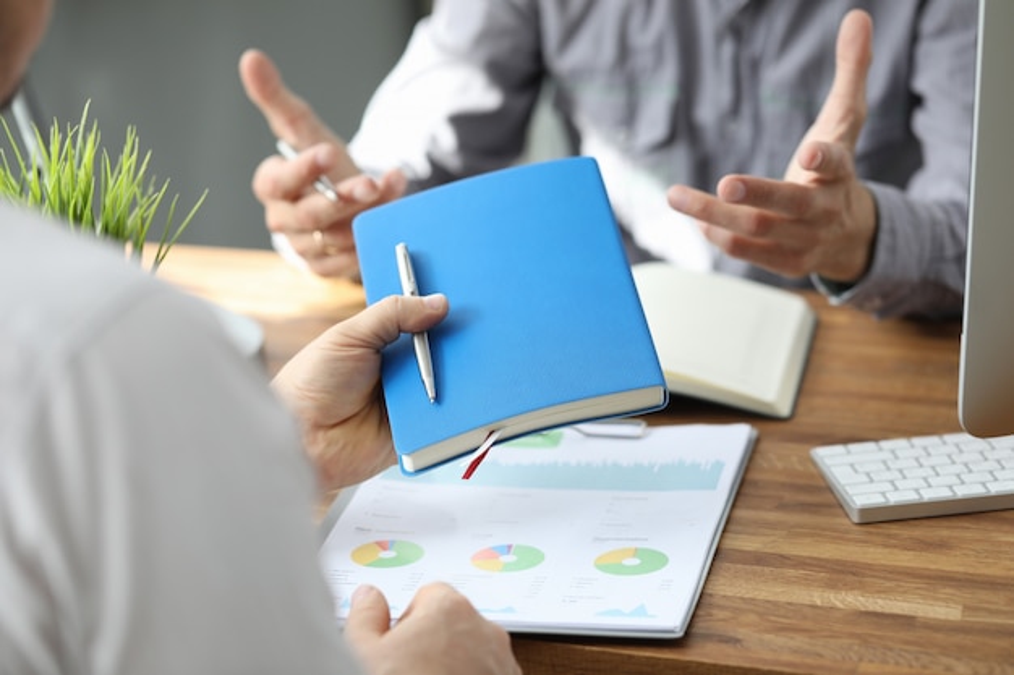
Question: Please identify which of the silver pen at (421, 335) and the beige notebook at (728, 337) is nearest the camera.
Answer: the silver pen

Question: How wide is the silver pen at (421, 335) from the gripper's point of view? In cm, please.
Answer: about 1.1 centimeters

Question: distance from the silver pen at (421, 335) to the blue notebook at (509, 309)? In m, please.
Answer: about 0.067 meters

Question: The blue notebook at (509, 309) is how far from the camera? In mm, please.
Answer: about 1456 millimeters

